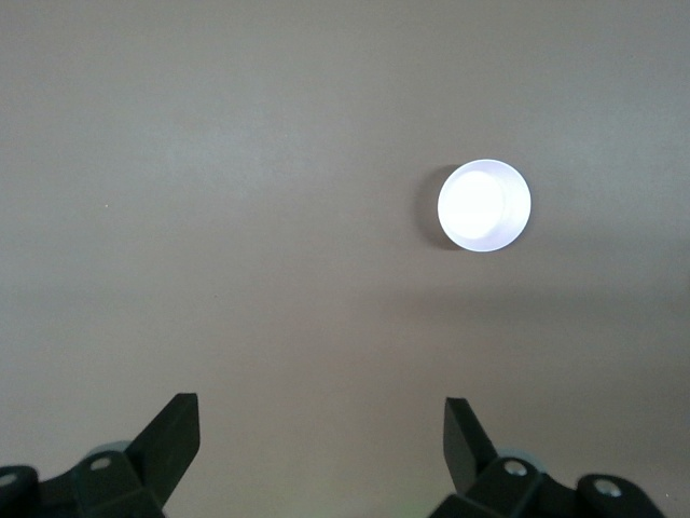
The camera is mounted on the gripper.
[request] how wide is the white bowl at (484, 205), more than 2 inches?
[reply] Yes.
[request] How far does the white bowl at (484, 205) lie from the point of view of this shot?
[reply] 23.0 inches.
